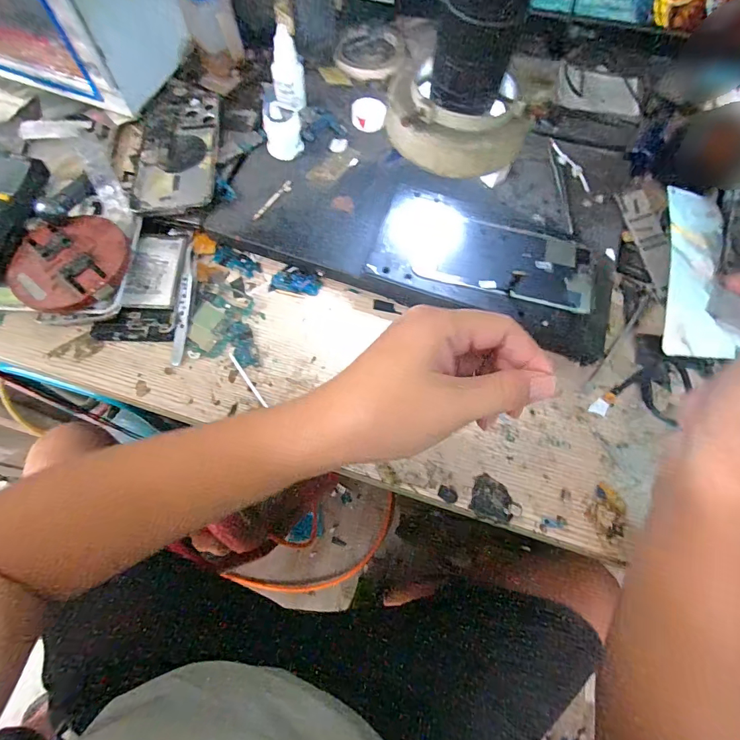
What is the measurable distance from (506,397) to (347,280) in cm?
19.2

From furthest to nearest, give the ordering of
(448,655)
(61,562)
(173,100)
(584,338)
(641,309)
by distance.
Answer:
(448,655) > (173,100) > (641,309) > (584,338) > (61,562)

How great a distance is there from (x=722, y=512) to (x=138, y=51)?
0.606 metres

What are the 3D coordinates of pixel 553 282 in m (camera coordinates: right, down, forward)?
(0.157, -0.074, 0.353)

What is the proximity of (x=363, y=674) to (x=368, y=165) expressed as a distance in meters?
0.637

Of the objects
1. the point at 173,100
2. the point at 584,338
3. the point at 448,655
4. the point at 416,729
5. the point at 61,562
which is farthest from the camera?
the point at 448,655

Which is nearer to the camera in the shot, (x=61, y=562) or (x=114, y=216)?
(x=61, y=562)

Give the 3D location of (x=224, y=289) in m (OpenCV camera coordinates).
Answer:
(-0.134, -0.074, 0.382)

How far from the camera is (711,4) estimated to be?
385 millimetres

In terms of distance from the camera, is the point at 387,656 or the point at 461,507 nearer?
the point at 461,507

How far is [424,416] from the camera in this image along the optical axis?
22.2cm

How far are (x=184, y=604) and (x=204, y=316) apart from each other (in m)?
0.408

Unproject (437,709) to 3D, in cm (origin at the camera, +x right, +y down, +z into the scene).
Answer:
(8.5, 42.8, 52.1)

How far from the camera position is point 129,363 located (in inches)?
13.97

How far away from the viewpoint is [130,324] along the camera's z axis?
0.360 meters

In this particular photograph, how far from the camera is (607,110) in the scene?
46.7cm

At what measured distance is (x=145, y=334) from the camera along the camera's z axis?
0.359 metres

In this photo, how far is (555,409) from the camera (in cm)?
35.5

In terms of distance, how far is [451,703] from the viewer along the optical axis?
0.526 metres

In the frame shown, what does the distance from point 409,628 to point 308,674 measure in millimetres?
153

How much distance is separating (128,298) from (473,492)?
33.6 centimetres

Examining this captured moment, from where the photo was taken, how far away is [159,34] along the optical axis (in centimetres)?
42.3
